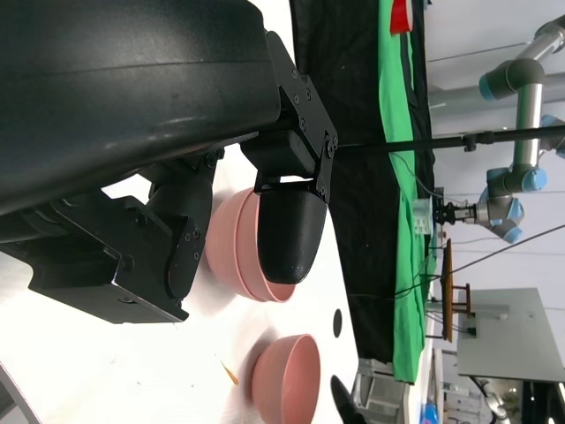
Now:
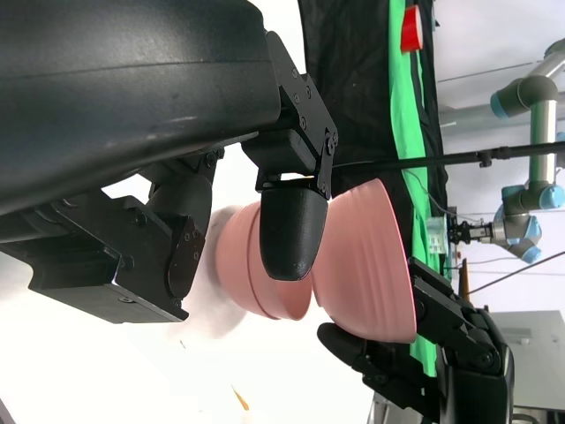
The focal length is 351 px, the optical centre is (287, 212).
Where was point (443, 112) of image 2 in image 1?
[433, 93]
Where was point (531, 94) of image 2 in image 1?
[518, 77]
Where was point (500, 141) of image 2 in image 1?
[488, 123]
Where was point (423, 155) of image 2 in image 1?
[410, 138]
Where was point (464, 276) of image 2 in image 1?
[448, 256]
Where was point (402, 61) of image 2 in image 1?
[391, 43]
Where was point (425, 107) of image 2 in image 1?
[415, 88]
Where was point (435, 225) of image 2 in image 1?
[421, 207]
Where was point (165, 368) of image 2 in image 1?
[159, 347]
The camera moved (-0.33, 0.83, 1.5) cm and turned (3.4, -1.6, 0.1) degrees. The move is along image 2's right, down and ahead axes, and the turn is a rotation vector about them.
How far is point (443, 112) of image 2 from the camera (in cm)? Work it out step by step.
Same point in image 1: (433, 93)
Lens distortion: small
Corrected for the turn = (433, 93) rotated by (-3.4, 1.6, -0.1) degrees = (442, 114)
Parallax in y = 114 − 112 = 2 px, too small to triangulate
Depth ≈ 216.7 cm
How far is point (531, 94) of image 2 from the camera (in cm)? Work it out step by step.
Same point in image 1: (518, 77)
Lens distortion: small
Corrected for the turn = (518, 77) rotated by (-3.4, 1.6, -0.1) degrees = (527, 98)
Parallax in x = 527 − 531 = -4 px, too small to triangulate
Depth ≈ 151.8 cm
